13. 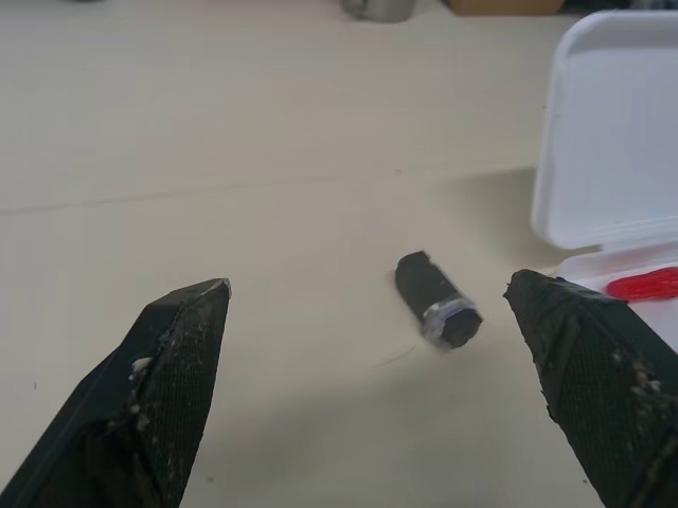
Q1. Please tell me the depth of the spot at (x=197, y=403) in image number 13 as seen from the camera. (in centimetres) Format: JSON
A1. {"result_cm": 7.7}

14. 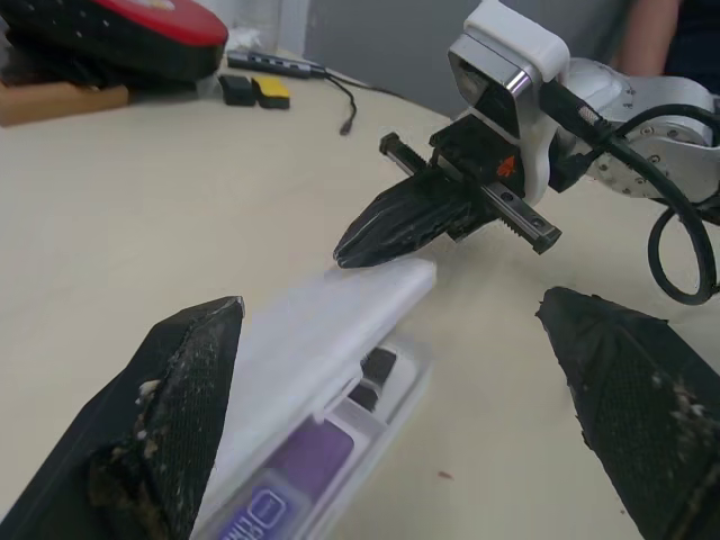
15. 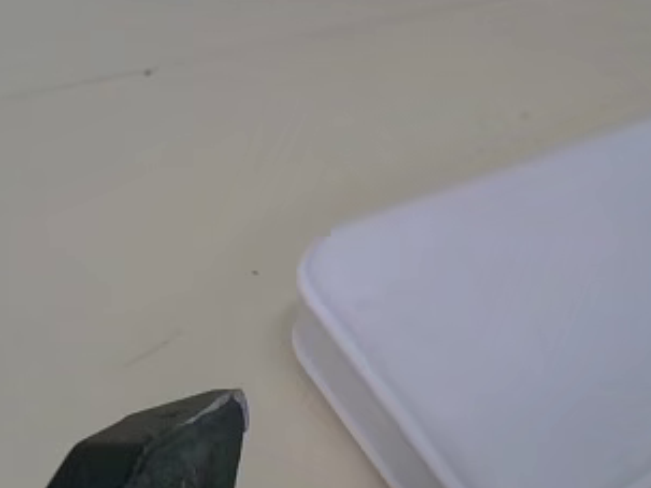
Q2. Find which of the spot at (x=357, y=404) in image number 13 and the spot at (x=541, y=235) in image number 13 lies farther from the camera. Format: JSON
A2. {"result": "spot at (x=541, y=235) in image number 13"}

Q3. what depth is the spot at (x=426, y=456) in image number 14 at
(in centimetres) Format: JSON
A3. {"result_cm": 21.9}

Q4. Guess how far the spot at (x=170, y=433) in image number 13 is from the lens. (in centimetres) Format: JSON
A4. {"result_cm": 6.6}

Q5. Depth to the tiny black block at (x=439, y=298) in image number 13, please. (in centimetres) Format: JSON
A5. {"result_cm": 16.3}

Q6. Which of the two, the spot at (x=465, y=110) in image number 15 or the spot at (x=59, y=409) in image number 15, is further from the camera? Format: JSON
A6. {"result": "spot at (x=465, y=110) in image number 15"}

